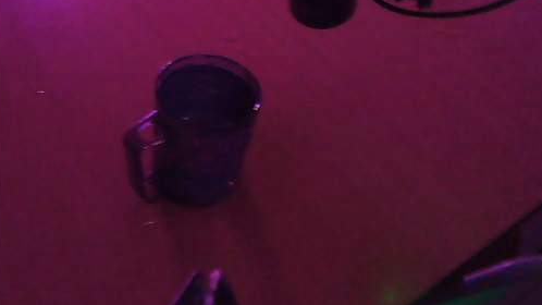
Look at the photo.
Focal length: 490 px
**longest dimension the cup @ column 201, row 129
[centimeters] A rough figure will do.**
12 cm

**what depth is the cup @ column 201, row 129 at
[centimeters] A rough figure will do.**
34 cm

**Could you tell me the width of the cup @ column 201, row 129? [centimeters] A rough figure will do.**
8 cm

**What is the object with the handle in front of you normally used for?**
Holding drinks

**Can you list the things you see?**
I see a mug with a handle on a flat surface, a dark round object and a dark cable-like loop at the top edge, and what looks like a gripper tip at the bottom.

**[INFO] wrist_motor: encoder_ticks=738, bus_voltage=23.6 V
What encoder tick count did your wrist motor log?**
My wrist motor logged 738 encoder ticks.

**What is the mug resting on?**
A flat tabletop-like surface

